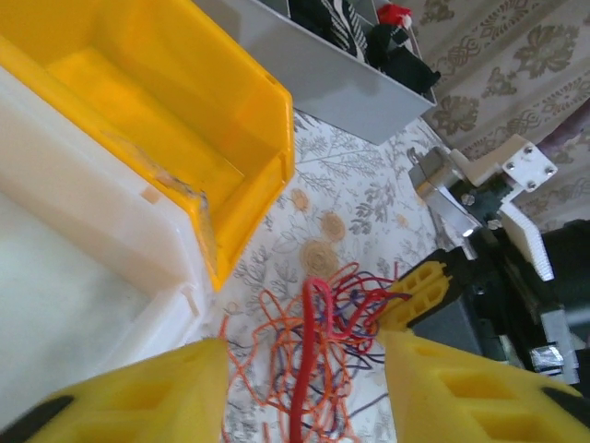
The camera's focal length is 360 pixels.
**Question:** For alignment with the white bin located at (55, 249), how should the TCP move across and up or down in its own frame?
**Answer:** Left: 13.0 centimetres and down: 2.3 centimetres

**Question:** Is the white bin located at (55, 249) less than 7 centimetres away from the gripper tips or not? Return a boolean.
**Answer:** False

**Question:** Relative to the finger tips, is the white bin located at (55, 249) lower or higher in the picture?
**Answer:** Higher

